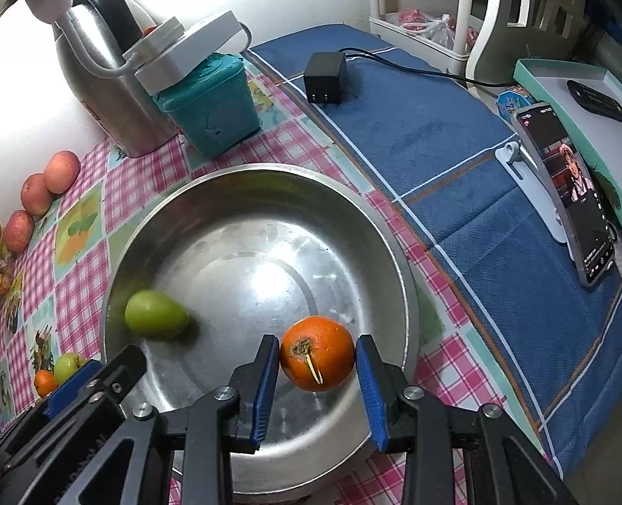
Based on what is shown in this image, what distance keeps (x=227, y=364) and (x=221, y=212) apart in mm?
120

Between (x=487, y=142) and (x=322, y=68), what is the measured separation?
187mm

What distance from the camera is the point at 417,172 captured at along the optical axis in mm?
214

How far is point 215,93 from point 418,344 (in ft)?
0.791

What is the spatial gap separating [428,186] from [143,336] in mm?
261

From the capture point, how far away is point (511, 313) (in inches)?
6.14

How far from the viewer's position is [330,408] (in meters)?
0.151

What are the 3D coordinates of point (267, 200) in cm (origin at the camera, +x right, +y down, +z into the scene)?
(-3.3, -4.0, 20.6)

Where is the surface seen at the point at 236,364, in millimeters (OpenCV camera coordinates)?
(-53, 78, 174)

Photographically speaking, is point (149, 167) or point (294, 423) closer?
point (294, 423)

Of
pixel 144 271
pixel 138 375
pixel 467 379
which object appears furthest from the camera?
pixel 144 271

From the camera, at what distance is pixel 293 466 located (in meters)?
0.126

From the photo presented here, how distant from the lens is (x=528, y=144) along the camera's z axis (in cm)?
15.5

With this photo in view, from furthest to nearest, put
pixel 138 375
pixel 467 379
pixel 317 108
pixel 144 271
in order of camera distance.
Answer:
pixel 317 108 > pixel 144 271 > pixel 467 379 > pixel 138 375

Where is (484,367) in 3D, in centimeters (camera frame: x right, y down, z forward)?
(11.7, 7.5, 14.2)

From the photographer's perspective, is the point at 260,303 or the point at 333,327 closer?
the point at 333,327

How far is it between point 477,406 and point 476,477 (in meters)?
0.114

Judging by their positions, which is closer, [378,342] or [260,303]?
[378,342]

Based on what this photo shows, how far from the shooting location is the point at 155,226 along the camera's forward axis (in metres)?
0.200

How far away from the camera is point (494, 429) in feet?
0.165

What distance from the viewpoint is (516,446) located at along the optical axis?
0.139 ft

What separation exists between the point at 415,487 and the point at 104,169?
1.489 feet

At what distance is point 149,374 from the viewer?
17.4 centimetres
